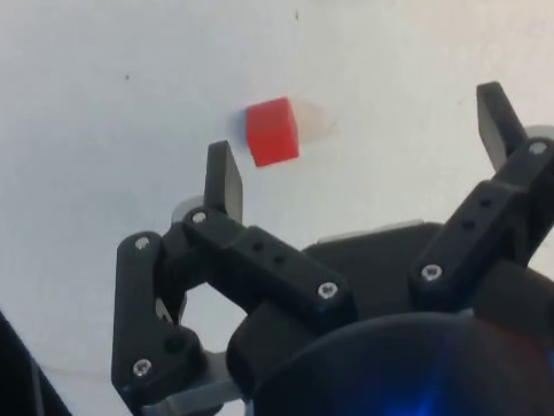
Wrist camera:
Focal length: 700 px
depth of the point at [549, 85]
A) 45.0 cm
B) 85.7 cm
A
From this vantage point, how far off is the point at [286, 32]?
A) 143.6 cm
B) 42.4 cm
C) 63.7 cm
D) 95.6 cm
B
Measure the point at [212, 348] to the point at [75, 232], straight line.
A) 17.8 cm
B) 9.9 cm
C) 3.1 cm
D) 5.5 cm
A
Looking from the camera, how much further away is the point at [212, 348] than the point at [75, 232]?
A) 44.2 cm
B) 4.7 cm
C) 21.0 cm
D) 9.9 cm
D
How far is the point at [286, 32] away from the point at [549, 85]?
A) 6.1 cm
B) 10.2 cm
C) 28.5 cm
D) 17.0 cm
D
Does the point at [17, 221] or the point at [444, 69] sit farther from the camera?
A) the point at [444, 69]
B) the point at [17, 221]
B
